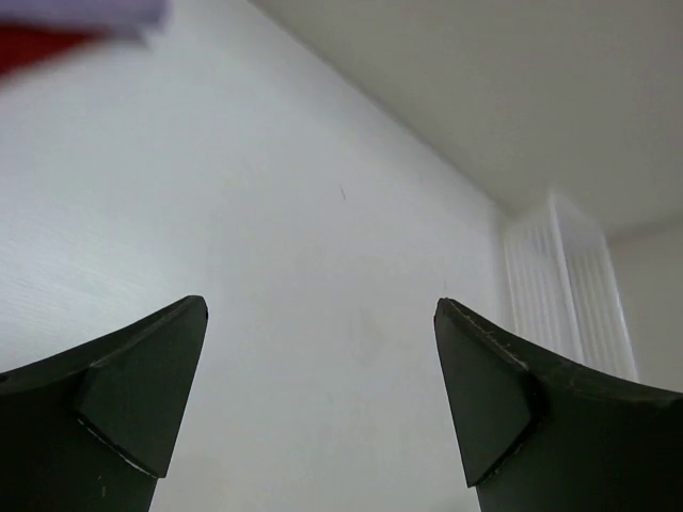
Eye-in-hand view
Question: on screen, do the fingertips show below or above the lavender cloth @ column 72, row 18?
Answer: below

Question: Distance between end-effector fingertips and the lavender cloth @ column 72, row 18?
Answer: 30.3 centimetres

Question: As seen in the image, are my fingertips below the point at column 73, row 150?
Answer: yes

